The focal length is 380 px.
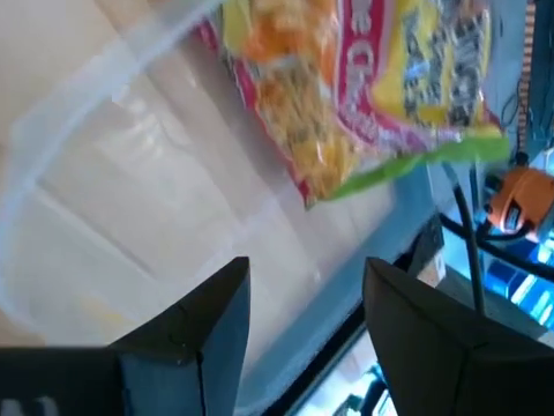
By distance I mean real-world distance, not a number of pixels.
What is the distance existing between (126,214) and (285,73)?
0.10 m

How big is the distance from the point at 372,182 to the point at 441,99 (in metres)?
0.06

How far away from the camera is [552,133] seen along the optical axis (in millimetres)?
3133

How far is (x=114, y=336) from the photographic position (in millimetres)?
203

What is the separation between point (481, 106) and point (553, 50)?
10.128 ft

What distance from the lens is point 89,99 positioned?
14.8 cm

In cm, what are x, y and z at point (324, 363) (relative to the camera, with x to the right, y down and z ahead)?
(4.2, 13.7, 32.6)

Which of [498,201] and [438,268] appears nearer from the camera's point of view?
[438,268]

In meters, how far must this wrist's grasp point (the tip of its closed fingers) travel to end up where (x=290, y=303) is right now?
0.19

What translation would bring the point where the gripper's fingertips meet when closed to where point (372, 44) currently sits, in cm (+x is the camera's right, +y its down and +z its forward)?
(2.5, -7.9, 2.7)

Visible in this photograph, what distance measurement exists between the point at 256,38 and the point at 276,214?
0.412 ft

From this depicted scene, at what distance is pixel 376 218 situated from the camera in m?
0.32

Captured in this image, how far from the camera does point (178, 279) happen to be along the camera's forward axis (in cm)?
21.4

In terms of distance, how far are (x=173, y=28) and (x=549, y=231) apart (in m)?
2.74

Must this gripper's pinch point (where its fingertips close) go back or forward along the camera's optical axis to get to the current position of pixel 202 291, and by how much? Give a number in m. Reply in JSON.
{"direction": "back", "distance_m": 0.029}

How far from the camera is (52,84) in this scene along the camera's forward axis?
0.14m

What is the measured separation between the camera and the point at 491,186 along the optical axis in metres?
2.58

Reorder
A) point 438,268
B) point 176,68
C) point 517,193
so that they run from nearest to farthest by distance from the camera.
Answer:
point 176,68
point 438,268
point 517,193

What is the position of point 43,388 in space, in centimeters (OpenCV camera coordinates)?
(-2.2, 1.7, 3.5)

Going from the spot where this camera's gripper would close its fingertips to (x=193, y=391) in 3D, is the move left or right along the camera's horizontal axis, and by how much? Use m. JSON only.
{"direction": "left", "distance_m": 0.023}

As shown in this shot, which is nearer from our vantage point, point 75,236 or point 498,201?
point 75,236

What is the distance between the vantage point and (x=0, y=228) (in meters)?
0.15

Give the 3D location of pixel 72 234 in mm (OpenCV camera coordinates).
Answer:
(-92, 12, 165)

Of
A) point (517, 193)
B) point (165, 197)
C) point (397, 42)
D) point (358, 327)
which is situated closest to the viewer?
point (397, 42)

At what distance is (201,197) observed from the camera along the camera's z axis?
7.93 inches

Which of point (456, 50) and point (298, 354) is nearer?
point (456, 50)
